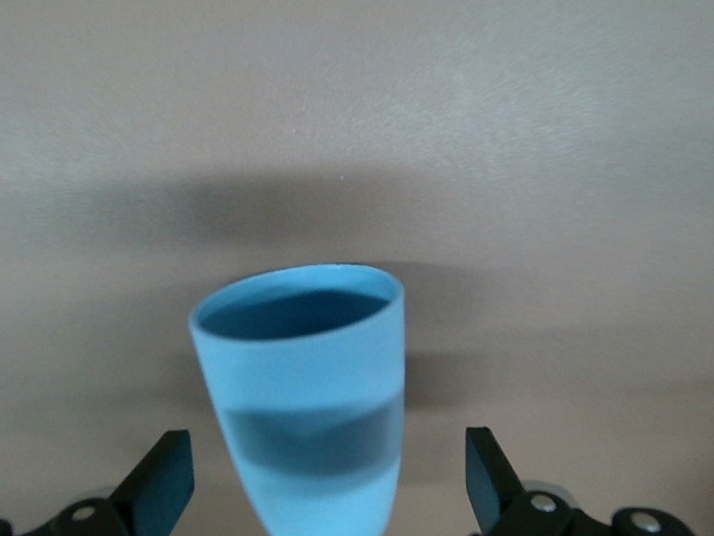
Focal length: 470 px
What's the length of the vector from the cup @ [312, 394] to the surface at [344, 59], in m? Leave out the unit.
0.126
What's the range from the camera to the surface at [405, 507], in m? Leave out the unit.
0.225
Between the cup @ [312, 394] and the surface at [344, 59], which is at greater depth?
surface at [344, 59]
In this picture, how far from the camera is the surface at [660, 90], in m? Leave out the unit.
0.180
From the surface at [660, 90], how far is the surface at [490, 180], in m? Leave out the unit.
0.073
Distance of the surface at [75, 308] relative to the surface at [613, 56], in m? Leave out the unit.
0.249
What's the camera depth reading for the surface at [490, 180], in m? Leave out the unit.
0.190
